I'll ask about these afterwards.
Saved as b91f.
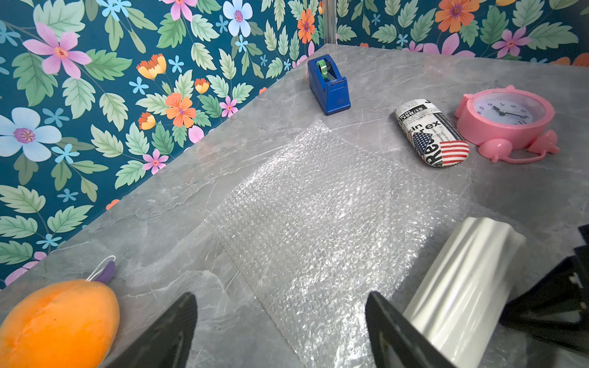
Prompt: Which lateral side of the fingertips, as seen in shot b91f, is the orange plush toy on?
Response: left

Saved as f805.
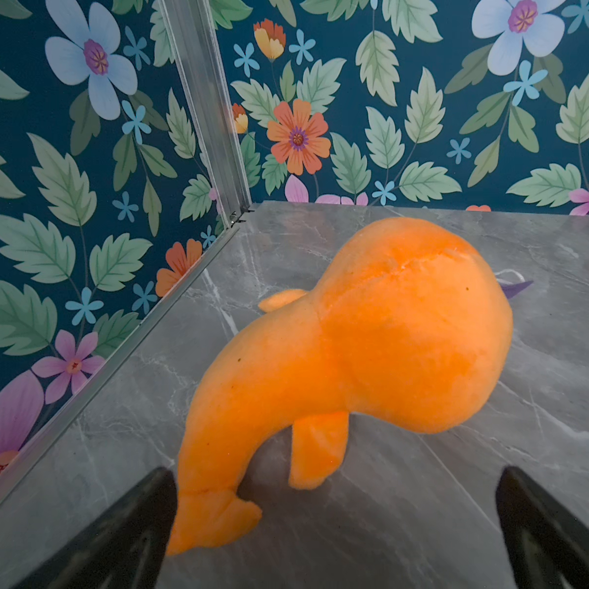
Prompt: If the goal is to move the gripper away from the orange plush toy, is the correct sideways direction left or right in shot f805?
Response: left

